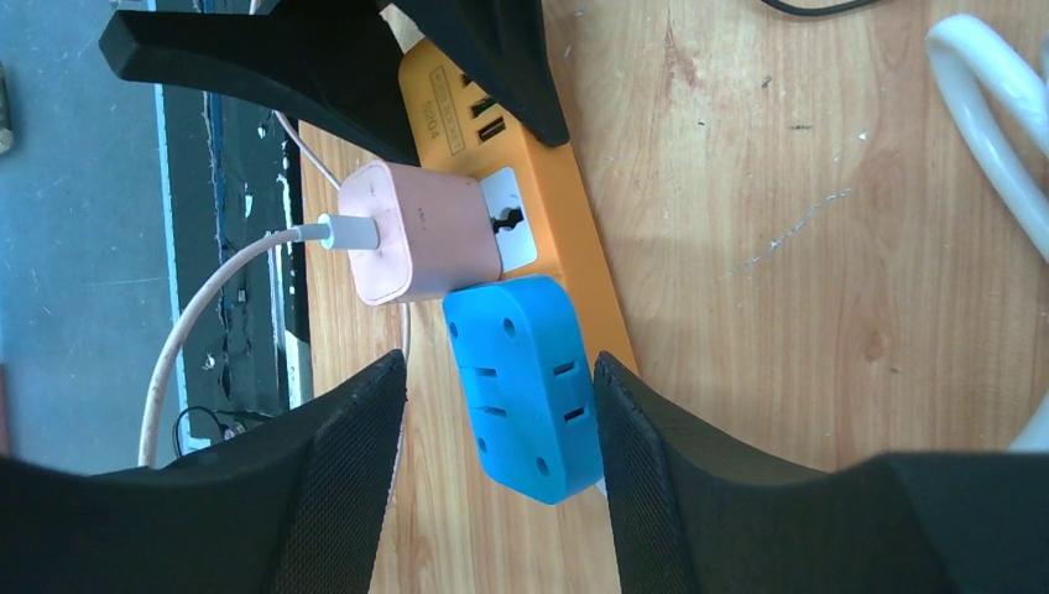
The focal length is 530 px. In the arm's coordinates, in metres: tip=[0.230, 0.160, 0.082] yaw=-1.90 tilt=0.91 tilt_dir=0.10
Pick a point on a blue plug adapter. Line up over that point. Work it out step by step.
Blue plug adapter: pixel (525, 384)
Going straight down, the gripper lands at: (505, 361)
Error right in the picture ≈ 0.006 m
Error up in the picture ≈ -0.006 m
Picture right, in the arm's axes = (cos(yaw), sin(yaw)) = (cos(-1.90), sin(-1.90)) = (-0.323, -0.946)
Picture up, in the arm's axes = (-sin(yaw), cos(yaw)) = (0.946, -0.323)
Move = error right × picture right + error up × picture up = 0.006 × (-0.323, -0.946) + (-0.006) × (0.946, -0.323) = (-0.008, -0.004) m
New position = tip + move = (0.230, 0.160) + (-0.008, -0.004) = (0.222, 0.156) m
Distance to move = √((-0.008)² + (-0.004)²) = 0.009 m
Lined up already (within 0.02 m)? 0.009 < 0.02, so yes
